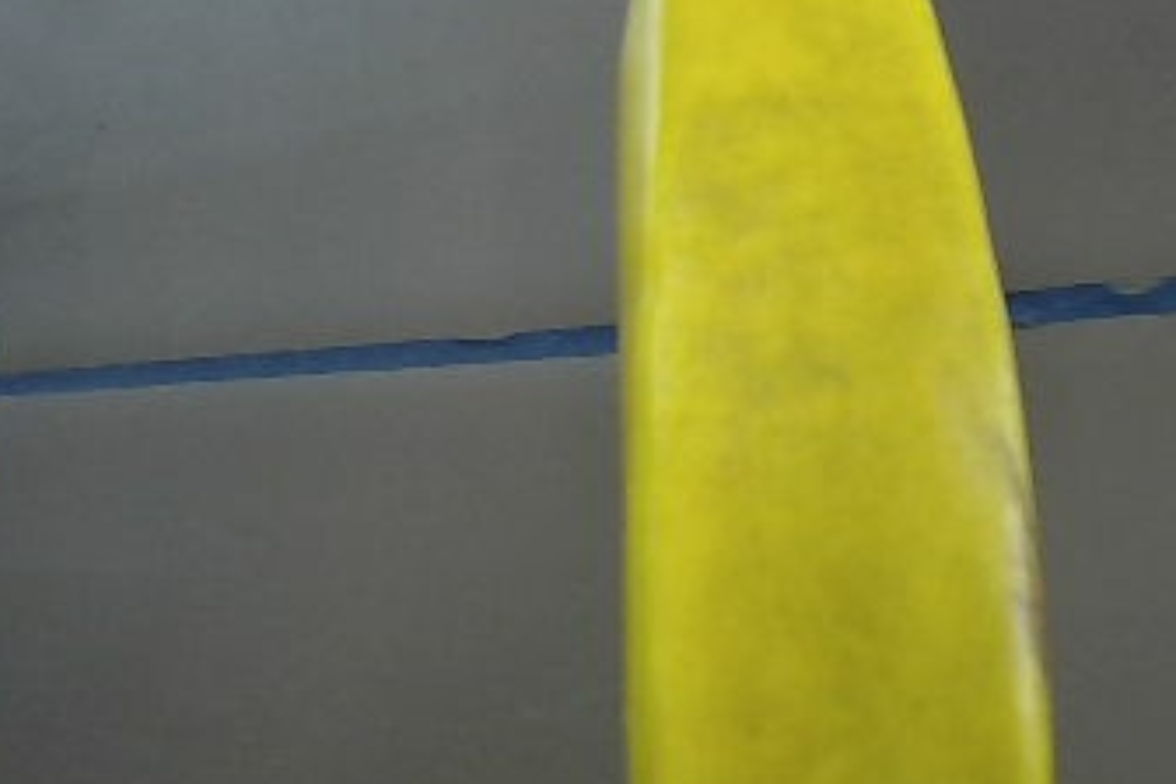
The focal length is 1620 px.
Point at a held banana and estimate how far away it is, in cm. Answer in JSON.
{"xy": [845, 575], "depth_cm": 11.6}
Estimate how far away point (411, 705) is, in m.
0.559
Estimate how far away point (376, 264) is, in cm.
60.0
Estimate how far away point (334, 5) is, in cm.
63.3
